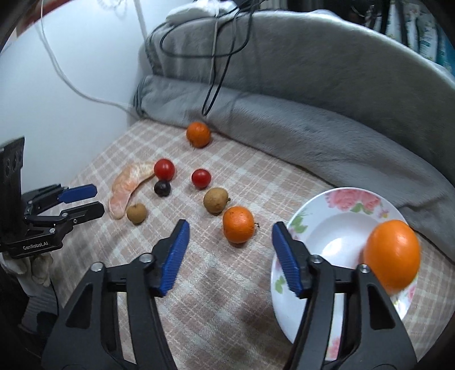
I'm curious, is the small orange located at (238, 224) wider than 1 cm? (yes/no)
yes
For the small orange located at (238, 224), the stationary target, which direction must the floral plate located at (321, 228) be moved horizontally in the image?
left
